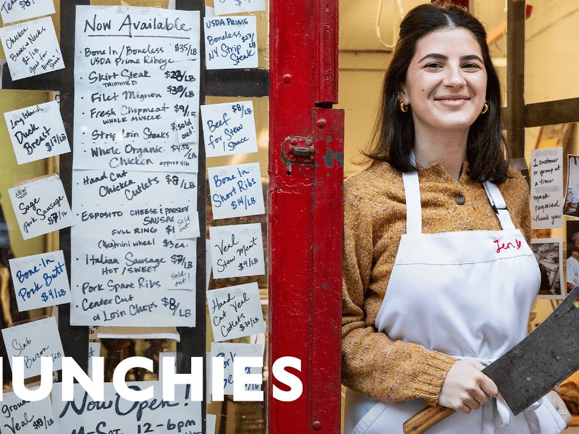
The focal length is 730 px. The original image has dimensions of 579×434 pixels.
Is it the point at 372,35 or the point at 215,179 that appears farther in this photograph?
the point at 372,35

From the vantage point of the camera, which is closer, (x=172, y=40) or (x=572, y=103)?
(x=172, y=40)

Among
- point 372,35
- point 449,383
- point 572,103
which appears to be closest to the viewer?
point 449,383

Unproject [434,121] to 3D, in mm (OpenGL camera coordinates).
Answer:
(405, 267, -2037)

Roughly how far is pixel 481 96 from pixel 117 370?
1237 mm

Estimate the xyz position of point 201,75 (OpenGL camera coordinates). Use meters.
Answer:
(-0.22, 0.36, -1.88)

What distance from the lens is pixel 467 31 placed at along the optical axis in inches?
82.6

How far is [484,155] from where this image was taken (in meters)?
2.16

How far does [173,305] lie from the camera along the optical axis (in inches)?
73.3

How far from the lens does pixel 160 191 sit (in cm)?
186

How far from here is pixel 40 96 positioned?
1.84 meters

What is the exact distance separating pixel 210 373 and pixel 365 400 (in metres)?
0.46

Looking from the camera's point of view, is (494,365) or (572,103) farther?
(572,103)

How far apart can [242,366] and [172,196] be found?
47 centimetres

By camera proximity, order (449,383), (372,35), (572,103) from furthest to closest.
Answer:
(372,35) > (572,103) > (449,383)

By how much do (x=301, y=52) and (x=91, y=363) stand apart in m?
0.95

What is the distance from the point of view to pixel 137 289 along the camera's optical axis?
6.09 ft

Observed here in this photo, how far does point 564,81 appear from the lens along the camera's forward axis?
286 cm

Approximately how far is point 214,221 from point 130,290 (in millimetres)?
272

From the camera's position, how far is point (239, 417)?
1.88 metres

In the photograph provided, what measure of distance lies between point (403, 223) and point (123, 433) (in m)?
0.90

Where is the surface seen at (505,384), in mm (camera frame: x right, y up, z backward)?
(537, -417, -1812)

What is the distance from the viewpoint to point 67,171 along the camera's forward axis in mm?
1842
